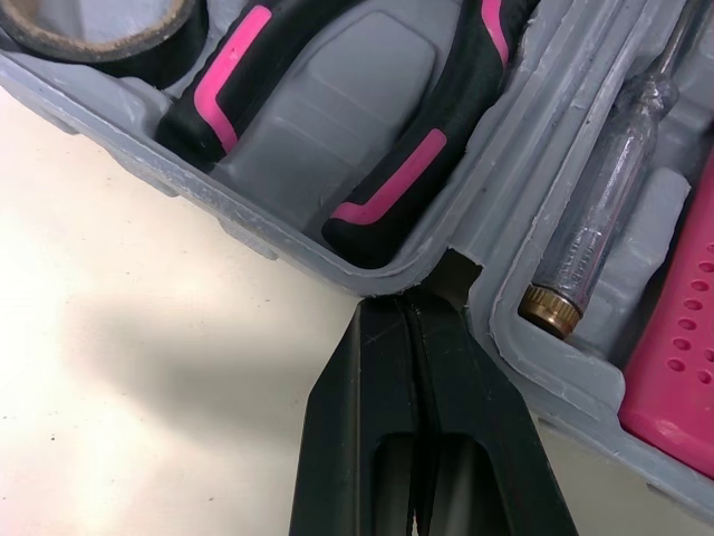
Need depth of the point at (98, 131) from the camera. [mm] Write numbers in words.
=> Eighty-two millimetres.
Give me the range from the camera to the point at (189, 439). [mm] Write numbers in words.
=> Ninety-three millimetres.
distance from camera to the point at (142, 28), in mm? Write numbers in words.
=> Ninety-six millimetres.
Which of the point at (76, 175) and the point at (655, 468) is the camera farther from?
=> The point at (76, 175).
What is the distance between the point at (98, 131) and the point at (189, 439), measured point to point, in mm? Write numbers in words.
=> Sixty-four millimetres.
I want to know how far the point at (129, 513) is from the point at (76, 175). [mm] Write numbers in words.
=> Seventy-five millimetres.
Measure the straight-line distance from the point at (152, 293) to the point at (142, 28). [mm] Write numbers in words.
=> Fifty-eight millimetres.
